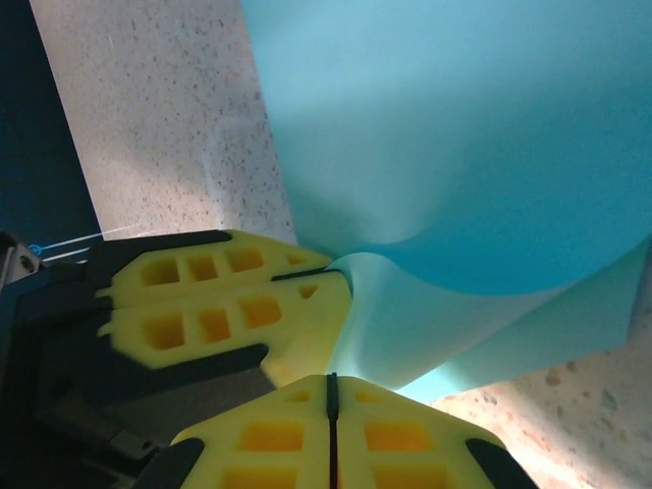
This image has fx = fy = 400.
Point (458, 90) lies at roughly 7.8 centimeters from the camera.
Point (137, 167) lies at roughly 30.1 centimeters from the camera.
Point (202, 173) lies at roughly 19.9 centimeters from the camera.
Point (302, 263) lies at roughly 11.9 centimeters from the camera.
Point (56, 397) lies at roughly 8.4 centimeters from the camera.
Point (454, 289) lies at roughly 9.2 centimeters from the camera.
